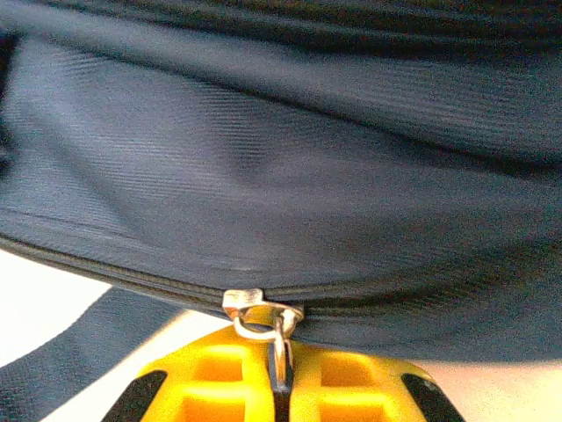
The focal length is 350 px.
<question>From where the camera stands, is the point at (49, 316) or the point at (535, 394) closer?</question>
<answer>The point at (535, 394) is closest.</answer>
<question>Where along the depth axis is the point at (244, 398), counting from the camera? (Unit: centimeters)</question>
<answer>Maybe 5.8 centimetres.</answer>
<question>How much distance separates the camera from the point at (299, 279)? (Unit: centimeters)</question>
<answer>The camera is 8.7 centimetres from the point at (299, 279).</answer>
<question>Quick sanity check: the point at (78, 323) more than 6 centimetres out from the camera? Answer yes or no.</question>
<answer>yes</answer>
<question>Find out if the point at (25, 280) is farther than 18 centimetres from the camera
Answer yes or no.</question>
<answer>no</answer>
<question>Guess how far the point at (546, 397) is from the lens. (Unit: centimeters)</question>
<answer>Depth: 9.3 centimetres.</answer>
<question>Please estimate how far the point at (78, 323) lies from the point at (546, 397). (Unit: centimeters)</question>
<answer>approx 14.9 centimetres</answer>
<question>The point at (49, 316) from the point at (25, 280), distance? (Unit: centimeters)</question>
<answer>That's roughly 2.1 centimetres.</answer>
